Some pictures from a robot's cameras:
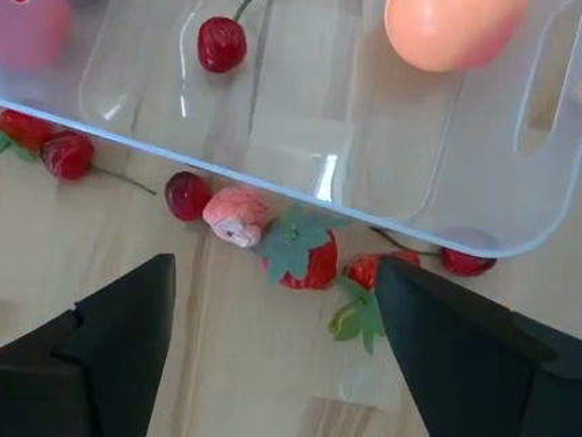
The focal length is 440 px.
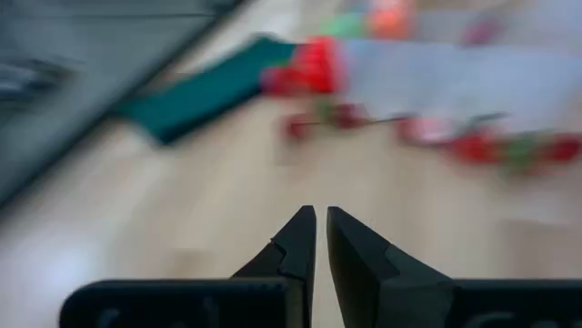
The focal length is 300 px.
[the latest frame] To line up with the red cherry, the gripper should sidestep right.
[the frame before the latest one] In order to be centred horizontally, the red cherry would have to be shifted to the right.
